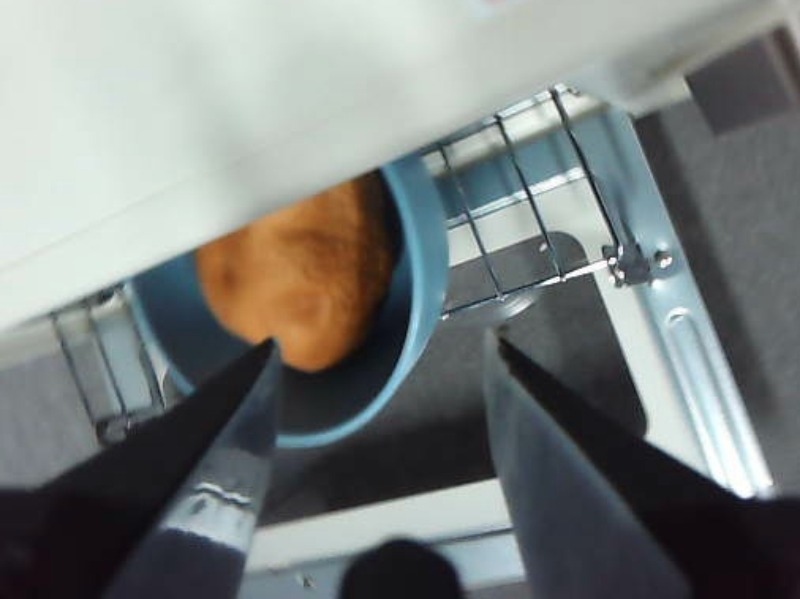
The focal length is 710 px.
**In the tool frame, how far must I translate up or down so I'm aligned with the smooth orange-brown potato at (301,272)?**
2.5 cm down

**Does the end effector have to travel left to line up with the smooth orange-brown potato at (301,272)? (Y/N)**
Y

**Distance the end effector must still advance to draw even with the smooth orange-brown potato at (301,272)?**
roughly 8.8 cm

